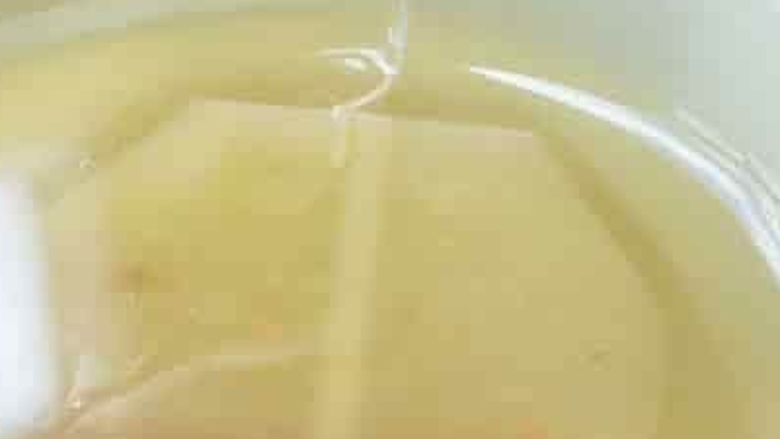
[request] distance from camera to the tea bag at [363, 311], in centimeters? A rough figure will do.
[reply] It's roughly 44 centimeters from the lens.
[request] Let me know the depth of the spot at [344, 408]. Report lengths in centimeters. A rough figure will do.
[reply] 43 centimeters.
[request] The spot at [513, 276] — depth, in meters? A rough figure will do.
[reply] Maybe 0.44 meters.
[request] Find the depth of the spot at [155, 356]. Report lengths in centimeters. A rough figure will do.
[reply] Approximately 43 centimeters.
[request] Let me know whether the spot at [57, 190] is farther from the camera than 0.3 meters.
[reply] Yes.
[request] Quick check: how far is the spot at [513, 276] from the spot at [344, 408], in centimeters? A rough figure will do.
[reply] roughly 2 centimeters
